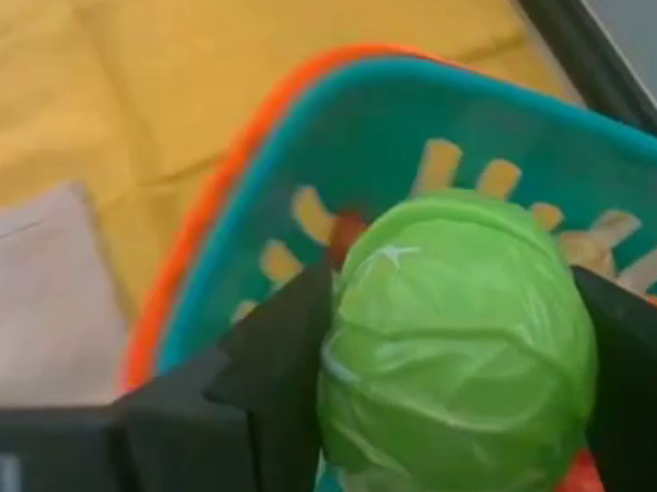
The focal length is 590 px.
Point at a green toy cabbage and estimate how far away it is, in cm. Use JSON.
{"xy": [459, 363], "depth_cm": 7.3}
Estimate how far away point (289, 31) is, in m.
0.321
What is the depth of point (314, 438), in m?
0.093
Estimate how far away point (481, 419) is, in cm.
7.3
